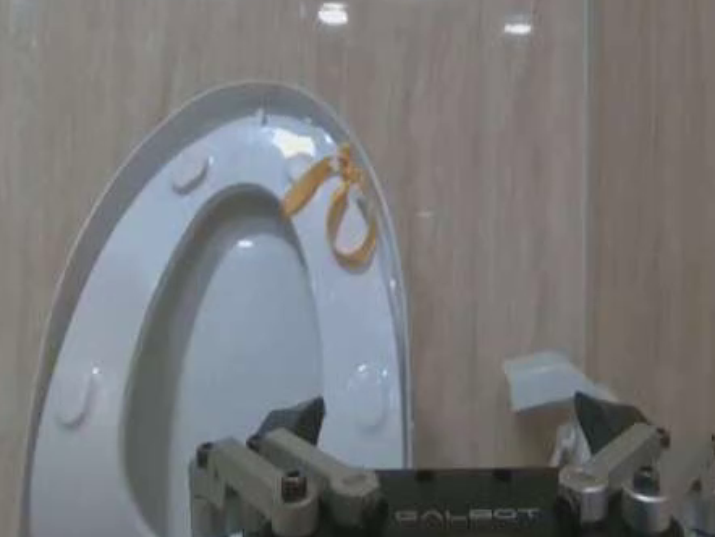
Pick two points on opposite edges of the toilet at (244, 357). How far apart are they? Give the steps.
Actual size: about 38.1 cm
Edge pixels: (42, 357), (406, 357)
Size in pixels = 406 - 42 = 364 px
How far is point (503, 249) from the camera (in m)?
0.852
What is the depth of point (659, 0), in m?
0.617
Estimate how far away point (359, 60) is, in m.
0.875
